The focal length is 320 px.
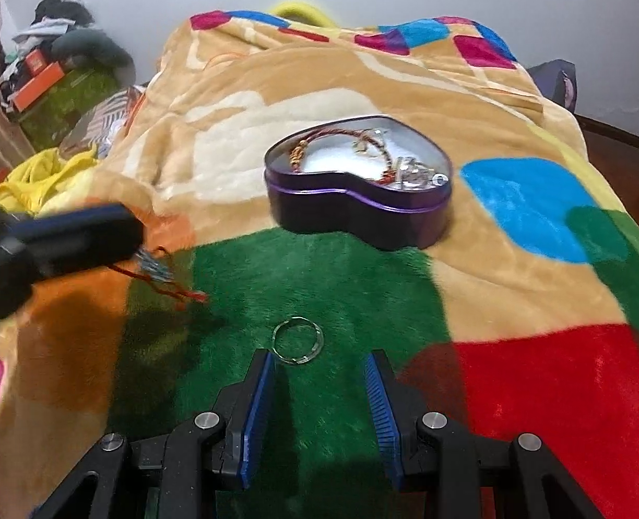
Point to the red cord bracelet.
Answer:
[158,274]

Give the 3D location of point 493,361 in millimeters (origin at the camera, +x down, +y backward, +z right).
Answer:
(40, -111, 70)

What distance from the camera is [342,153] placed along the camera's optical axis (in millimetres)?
193

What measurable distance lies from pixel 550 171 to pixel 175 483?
0.272m

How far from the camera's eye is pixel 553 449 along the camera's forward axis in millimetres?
83

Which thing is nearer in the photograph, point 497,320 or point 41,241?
point 41,241

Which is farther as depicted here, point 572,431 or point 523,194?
point 523,194

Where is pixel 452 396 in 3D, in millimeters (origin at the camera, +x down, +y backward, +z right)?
(52, -108, 51)

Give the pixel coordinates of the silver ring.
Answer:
[299,339]

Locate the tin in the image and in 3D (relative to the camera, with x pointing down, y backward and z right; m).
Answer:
(357,196), at (-0.030, -0.149, 0.018)

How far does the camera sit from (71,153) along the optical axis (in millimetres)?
799

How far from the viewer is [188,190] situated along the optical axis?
216mm

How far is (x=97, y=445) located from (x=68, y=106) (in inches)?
68.08

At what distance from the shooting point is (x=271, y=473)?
9.6cm

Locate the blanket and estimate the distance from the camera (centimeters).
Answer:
(508, 227), 15.9 centimeters

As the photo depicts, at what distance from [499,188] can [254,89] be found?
0.246 meters

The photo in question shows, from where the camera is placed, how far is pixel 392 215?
0.470 ft

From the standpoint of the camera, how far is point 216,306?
0.150 metres

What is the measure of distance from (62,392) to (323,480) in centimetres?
12.6

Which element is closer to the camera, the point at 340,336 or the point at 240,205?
the point at 340,336

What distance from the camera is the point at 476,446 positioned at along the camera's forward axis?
66mm
